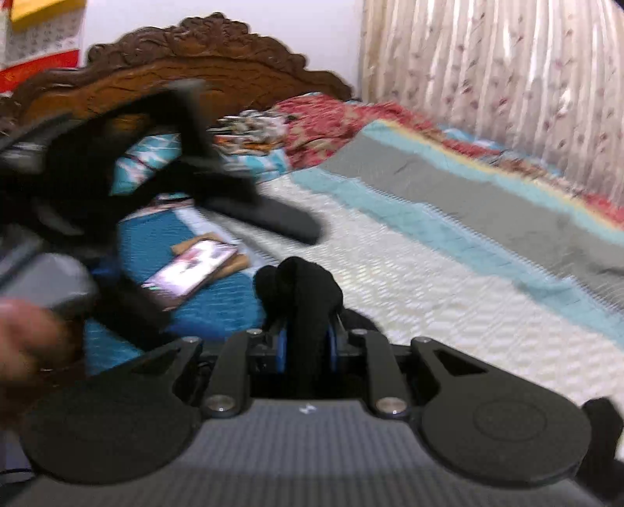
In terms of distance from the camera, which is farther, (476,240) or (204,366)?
(476,240)

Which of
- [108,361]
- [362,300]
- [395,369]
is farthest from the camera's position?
[362,300]

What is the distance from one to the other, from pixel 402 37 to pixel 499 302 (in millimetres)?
1359

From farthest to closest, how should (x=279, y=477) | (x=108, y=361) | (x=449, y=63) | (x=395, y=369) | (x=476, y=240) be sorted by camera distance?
(x=449, y=63) > (x=476, y=240) > (x=108, y=361) > (x=395, y=369) > (x=279, y=477)

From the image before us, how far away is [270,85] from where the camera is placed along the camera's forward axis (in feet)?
3.391

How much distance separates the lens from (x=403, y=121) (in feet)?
3.328

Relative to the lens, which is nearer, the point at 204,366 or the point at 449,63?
the point at 204,366

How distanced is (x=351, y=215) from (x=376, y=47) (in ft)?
3.744

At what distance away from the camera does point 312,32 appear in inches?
41.71

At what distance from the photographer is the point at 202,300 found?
1.032 ft

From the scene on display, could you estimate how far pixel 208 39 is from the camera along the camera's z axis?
2.718 feet

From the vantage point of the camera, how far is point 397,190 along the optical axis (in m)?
0.612

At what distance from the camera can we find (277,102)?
105.8 cm

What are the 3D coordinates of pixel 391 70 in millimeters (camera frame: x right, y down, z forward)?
(417, -885, 1199)

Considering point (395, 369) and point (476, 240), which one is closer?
point (395, 369)

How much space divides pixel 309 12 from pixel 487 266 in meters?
1.299

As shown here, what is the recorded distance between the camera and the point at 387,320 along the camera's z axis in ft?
0.981

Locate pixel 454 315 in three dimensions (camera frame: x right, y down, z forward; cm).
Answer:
(17.5, 8.2, 30.7)

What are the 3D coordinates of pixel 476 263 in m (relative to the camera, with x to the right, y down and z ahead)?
(0.279, 0.027, 0.418)

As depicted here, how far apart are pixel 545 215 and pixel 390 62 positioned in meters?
1.136

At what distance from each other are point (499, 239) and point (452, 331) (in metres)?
0.259

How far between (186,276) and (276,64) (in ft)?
3.444

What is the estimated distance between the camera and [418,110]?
3.927 ft
